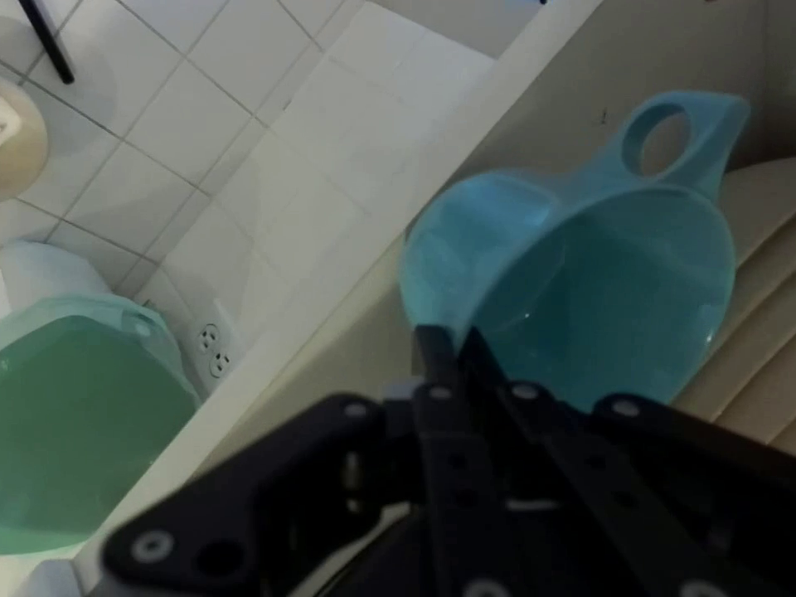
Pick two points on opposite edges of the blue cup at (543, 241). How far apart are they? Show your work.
Actual span ≈ 9.7 cm
Endpoints: (412, 229), (735, 259)
Apparent span = √((735 − 412)² + (259 − 229)²) = 324 px
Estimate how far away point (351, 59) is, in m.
0.72
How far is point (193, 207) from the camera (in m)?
0.78
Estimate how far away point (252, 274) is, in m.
0.70
